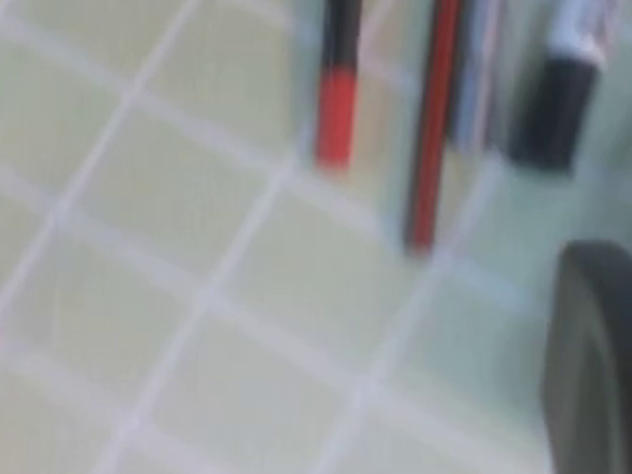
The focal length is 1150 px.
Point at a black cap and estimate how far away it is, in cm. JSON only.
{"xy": [554, 118], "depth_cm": 29.8}
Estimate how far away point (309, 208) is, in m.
0.31
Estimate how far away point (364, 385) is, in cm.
29.8
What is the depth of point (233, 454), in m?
0.30
